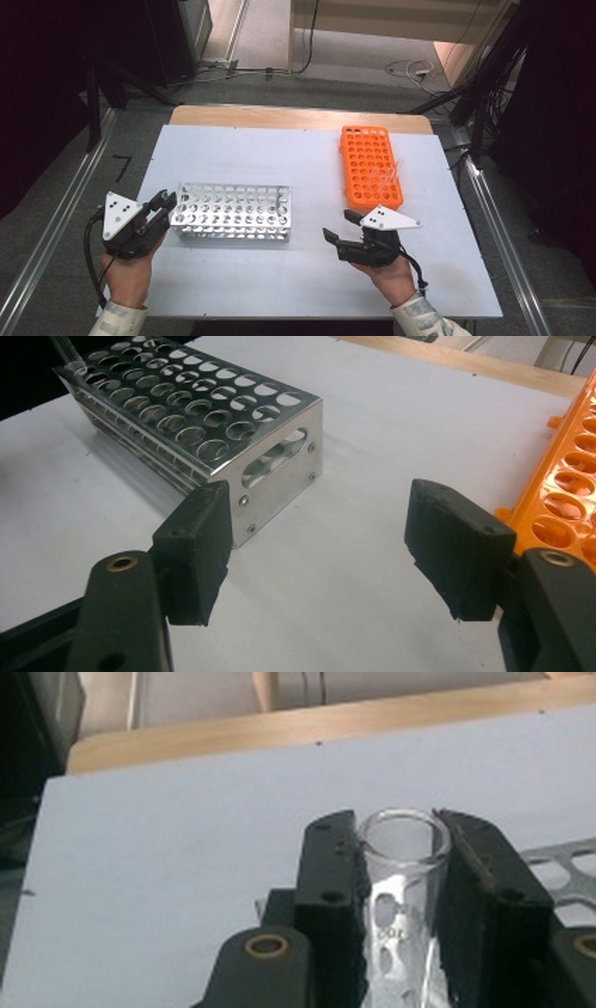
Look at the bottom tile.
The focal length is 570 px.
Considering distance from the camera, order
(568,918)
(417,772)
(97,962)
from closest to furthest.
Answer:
1. (568,918)
2. (97,962)
3. (417,772)

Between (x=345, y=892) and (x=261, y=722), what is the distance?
1.477ft

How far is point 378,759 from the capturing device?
424mm

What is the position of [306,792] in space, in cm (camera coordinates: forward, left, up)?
(39.2, -0.6, 3.2)

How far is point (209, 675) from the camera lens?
7.605ft

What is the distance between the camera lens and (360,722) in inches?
19.91

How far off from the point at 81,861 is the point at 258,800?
0.117 metres

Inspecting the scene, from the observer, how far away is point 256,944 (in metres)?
0.076

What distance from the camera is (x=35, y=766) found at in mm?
1429

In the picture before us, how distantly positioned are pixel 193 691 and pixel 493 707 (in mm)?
1827

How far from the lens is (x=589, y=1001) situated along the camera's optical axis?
6.1 centimetres

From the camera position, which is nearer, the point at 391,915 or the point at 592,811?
the point at 391,915

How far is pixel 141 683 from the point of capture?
7.457 feet

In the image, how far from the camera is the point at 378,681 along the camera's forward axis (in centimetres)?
210.1

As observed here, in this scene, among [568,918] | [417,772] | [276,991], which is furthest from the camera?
[417,772]

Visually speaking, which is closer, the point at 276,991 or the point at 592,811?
the point at 276,991

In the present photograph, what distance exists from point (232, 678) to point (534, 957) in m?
2.312

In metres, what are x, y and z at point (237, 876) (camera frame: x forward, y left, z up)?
(0.328, 0.034, -0.021)

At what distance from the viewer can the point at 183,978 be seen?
10.76 inches

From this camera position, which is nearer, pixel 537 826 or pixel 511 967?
pixel 511 967

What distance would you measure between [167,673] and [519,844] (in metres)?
2.221

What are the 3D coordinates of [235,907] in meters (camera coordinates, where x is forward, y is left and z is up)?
(0.309, 0.033, -0.037)

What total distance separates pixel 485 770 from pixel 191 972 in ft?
0.846
